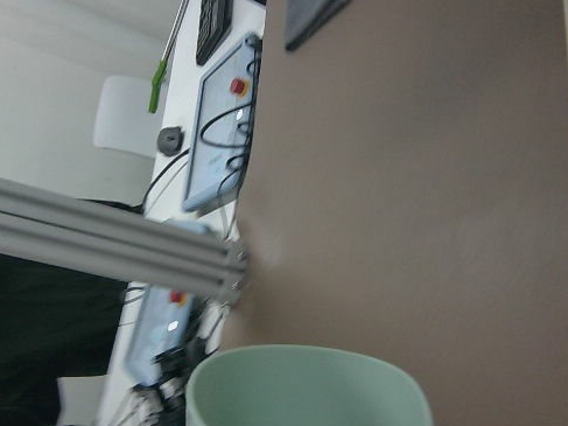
**Question:** Would you say the spot at 328,177 or the spot at 201,208 is farther from the camera?
**Answer:** The spot at 201,208

**Question:** Quick one: the spot at 35,327 nearer the lens than the spot at 457,114?
**Answer:** No

**Question:** How much farther than the spot at 446,290 is the spot at 64,198 from the camera?
**Answer:** Roughly 13.4 cm

**Question:** the depth at the spot at 500,209?
**Answer:** Roughly 35.6 cm

**Question:** Estimate the true distance between the spot at 35,327 and the spot at 64,198.
**Answer:** Roughly 112.3 cm

